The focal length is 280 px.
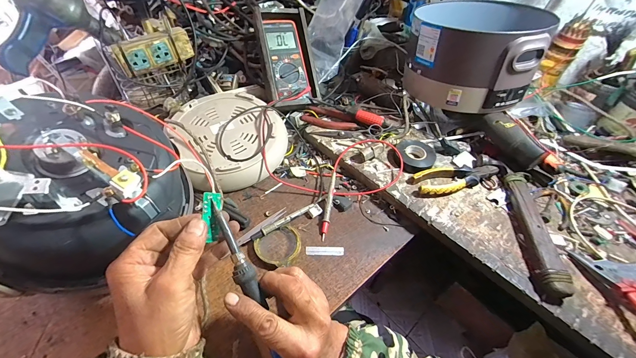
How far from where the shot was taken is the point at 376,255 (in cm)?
42.7

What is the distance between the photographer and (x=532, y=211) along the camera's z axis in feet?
1.429

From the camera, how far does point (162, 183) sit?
316mm

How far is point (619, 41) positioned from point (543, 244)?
0.573 m

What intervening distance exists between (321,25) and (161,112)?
412 millimetres

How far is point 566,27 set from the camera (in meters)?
0.710

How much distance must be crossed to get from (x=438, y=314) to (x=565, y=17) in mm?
1046

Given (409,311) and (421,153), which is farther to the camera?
(409,311)

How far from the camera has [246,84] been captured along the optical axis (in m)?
0.630

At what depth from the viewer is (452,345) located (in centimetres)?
106.3

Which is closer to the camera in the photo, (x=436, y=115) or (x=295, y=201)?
(x=295, y=201)

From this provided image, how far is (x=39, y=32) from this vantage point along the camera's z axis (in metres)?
0.429

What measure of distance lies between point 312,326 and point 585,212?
503 millimetres

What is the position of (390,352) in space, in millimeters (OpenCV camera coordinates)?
(83, 198, 320)

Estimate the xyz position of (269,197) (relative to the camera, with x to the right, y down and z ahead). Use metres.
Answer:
(-0.084, 0.031, 0.481)

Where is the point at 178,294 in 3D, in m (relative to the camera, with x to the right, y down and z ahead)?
(-0.111, 0.092, 0.222)

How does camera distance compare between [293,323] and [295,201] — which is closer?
[293,323]

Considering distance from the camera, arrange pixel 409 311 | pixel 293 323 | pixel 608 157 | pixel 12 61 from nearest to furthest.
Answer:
pixel 293 323 < pixel 12 61 < pixel 608 157 < pixel 409 311

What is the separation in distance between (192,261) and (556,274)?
0.437 metres

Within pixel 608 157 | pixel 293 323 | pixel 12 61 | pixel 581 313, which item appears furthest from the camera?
pixel 608 157

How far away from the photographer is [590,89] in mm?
637

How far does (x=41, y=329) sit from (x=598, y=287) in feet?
2.315

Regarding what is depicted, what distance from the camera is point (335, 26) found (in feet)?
2.086
